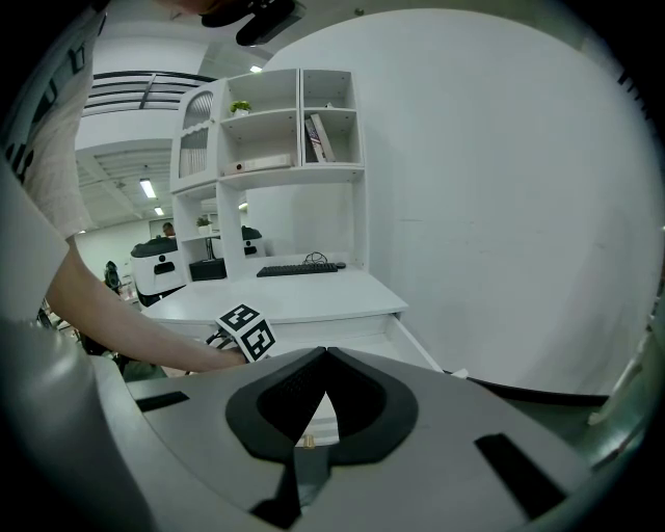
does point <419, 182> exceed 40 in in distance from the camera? No
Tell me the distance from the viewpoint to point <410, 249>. Measured from the camera, point <410, 249> is 33.1 in away.
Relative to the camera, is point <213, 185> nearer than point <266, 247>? Yes
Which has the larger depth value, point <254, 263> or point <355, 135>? Between point <254, 263> and point <355, 135>, the more distant from the lens is point <254, 263>.
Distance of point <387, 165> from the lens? The depth at point <387, 165> is 31.8 in.
